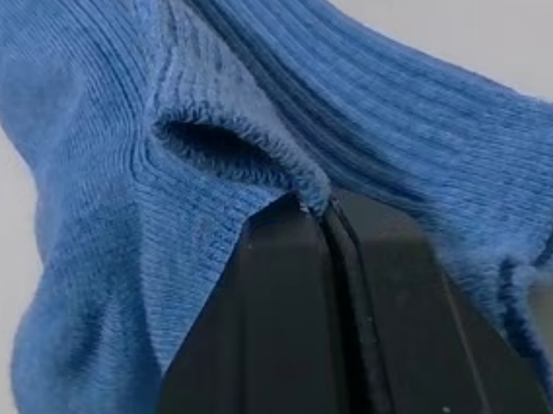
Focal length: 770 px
From where the camera sits, does the point at (x=324, y=193) lie nearer than the point at (x=499, y=345)?

nope

From where the camera sits, does the point at (x=427, y=304) lie nearer than the point at (x=472, y=255)?

yep

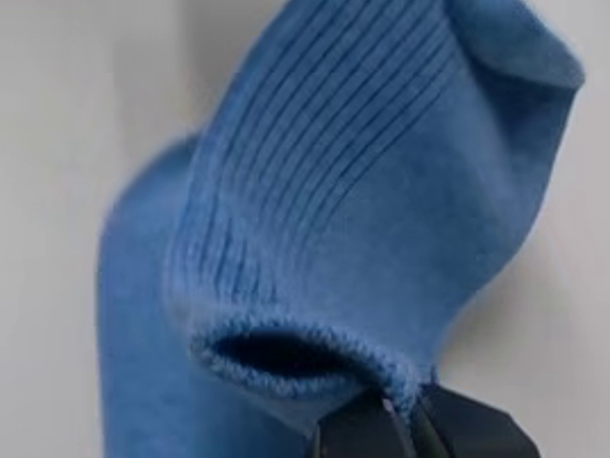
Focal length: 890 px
From where the camera sits, does the point at (x=236, y=327) lie nearer than the point at (x=114, y=338)?

yep

From where the camera sits, does the point at (x=500, y=450) lie nearer than the point at (x=71, y=359)?

yep

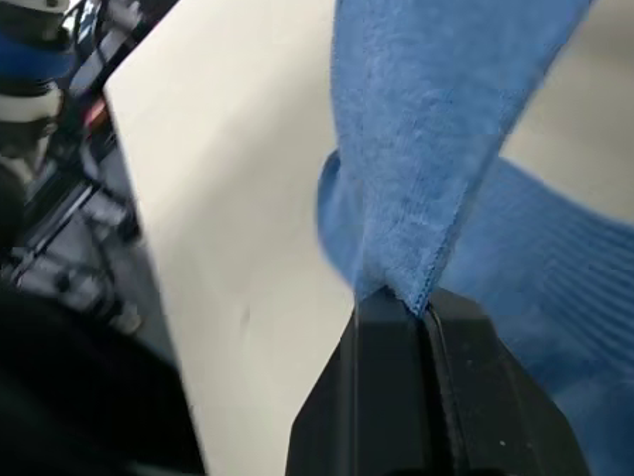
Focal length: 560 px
From where the camera sits, does the point at (x=434, y=192) lie nearer than the point at (x=28, y=41)?

yep

From where the camera sits, does the point at (x=504, y=348) lie nearer than the point at (x=252, y=290)?

yep

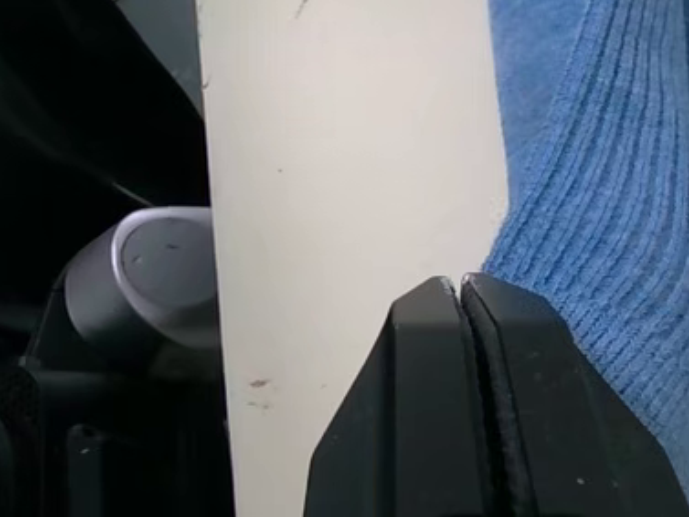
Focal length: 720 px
From where the camera sits, does the point at (x=359, y=134) lie nearer than the point at (x=519, y=11)?

nope

From where the camera sits, does the point at (x=216, y=212) lie nearer than the point at (x=339, y=483)?

nope

